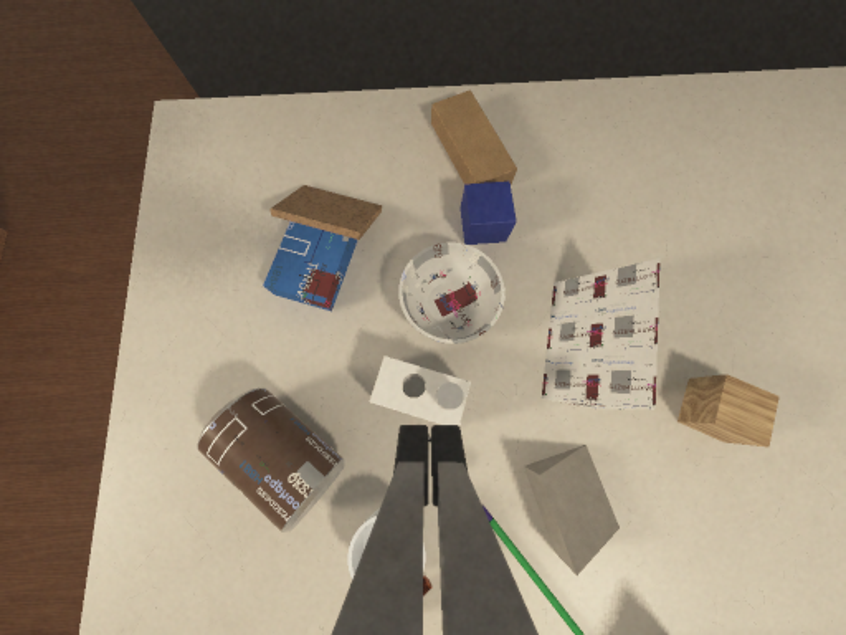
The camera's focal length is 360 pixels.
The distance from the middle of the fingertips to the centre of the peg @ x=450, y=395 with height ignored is 1.2 inches.
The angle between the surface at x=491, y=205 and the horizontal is 0 degrees.
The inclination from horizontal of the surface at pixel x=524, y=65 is 90 degrees.
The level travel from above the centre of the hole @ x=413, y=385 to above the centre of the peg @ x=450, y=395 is 1.3 inches.
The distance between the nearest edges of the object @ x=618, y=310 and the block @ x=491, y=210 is 2.8 inches.
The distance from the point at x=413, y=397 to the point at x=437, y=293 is 4.8 inches.
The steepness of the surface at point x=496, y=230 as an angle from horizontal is 89 degrees.
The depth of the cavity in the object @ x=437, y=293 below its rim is 1.7 inches.
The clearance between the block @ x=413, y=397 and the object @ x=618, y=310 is 3.2 inches.
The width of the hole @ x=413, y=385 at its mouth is 0.9 inches.
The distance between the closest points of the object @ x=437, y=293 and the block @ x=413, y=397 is 1.2 inches.
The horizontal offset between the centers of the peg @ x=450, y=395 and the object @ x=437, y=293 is 4.1 inches.
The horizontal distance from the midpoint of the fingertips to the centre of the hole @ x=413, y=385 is 1.3 inches.
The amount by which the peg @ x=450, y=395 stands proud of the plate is 1.2 inches.
